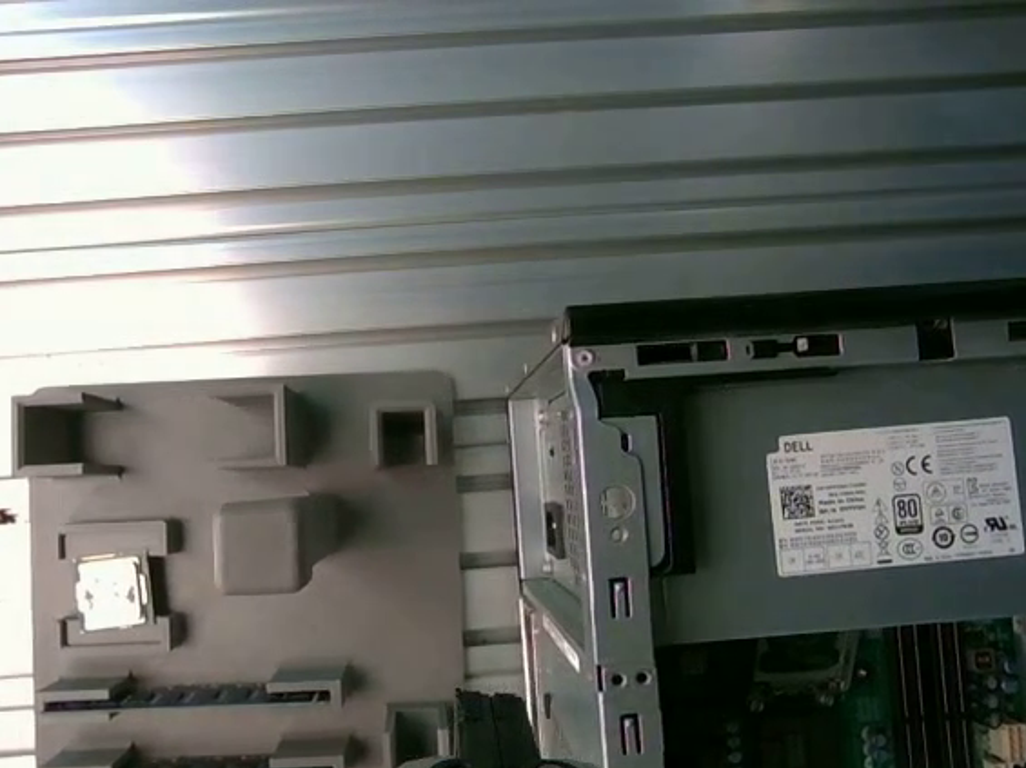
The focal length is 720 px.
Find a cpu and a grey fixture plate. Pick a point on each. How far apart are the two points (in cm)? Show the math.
Cpu: at (113, 590), depth ≈ 35.1 cm
Grey fixture plate: at (355, 598), depth ≈ 36.7 cm
Offset in the image plane ≈ 11.7 cm
Depth offset = 36.7 − 35.1 = 1.6 cm
Distance = √(offset in the image plane² + depth offset²) = √(11.7² + 1.6²) = 11.8 cm
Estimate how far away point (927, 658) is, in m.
0.353
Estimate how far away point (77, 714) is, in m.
0.339
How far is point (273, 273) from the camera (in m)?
0.378
